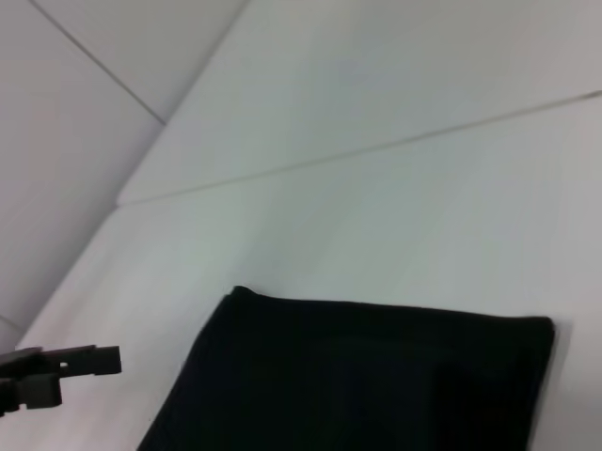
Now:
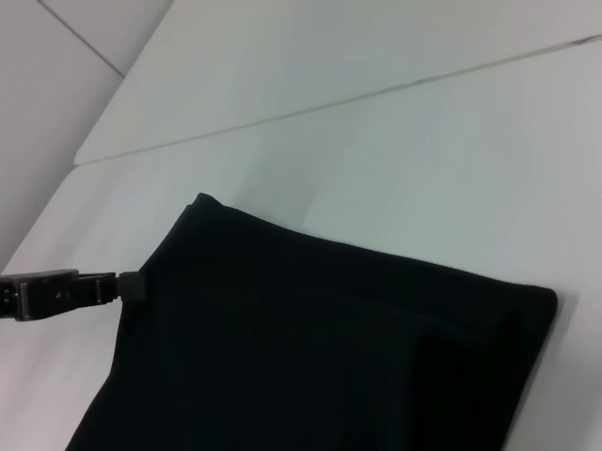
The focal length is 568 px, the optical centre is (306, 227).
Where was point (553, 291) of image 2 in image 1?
[549, 319]
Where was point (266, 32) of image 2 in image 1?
[296, 82]
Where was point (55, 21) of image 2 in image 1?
[102, 72]
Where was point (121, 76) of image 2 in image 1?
[161, 122]
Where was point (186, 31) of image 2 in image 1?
[222, 81]
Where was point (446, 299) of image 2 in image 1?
[454, 326]
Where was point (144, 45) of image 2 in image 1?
[183, 94]
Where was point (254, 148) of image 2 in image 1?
[282, 189]
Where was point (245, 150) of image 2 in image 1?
[274, 190]
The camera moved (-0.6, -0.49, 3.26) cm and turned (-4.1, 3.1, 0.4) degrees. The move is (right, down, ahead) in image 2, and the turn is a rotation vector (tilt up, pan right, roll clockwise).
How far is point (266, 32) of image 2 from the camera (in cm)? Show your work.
Match in image 1: (296, 82)
Lens distortion: small
Without the rotation = (296, 82) rotated by (4.1, -3.1, -0.4) degrees = (263, 38)
Disparity in y = 38 - 32 = 6 px, too small to triangulate
Depth by eye ≈ 64.5 cm
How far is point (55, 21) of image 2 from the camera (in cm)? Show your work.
Match in image 1: (102, 72)
Lens distortion: small
Without the rotation = (102, 72) rotated by (4.1, -3.1, -0.4) degrees = (60, 25)
Disparity in x = 60 - 55 = 5 px, too small to triangulate
Depth by eye ≈ 82.3 cm
